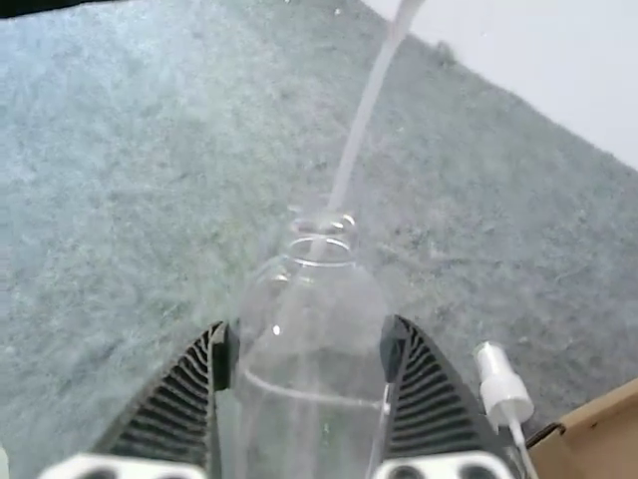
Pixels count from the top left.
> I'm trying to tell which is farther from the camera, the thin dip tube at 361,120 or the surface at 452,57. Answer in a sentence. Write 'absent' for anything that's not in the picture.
Depth comparison of the thin dip tube at 361,120 and the surface at 452,57: the farther is the surface at 452,57.
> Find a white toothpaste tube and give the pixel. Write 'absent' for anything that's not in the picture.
absent
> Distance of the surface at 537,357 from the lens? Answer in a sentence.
From where the picture was taken, the surface at 537,357 is about 26.0 centimetres away.
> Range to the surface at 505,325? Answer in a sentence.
The camera is separated from the surface at 505,325 by 27.1 centimetres.
